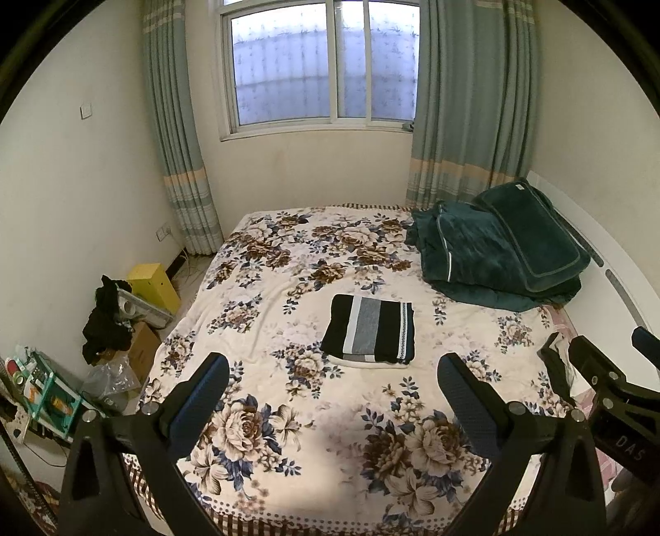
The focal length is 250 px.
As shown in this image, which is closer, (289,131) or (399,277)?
(399,277)

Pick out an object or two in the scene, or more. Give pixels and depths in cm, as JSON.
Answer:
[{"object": "floral bedspread", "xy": [309, 433], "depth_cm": 57.3}, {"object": "yellow box", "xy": [153, 285], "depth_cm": 126.1}]

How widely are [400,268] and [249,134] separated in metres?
1.281

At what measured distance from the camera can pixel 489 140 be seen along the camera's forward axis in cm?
115.6

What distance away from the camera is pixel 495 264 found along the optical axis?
0.846 metres

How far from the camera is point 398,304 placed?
0.814 meters

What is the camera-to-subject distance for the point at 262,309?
2.956ft

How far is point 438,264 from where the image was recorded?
0.933 metres

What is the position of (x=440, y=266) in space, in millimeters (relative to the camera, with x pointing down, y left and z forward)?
(-44, -427, 926)

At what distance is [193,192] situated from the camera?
154.0cm

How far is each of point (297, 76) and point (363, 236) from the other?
46.81 inches

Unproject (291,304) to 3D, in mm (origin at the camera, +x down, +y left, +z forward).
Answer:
(97, 147, 923)

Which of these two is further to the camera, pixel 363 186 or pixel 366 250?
pixel 363 186

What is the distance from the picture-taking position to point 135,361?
3.355ft

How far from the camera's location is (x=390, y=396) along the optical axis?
2.152ft

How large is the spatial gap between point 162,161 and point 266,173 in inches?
30.59

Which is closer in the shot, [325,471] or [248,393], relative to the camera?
[325,471]

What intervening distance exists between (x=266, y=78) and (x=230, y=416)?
1869mm
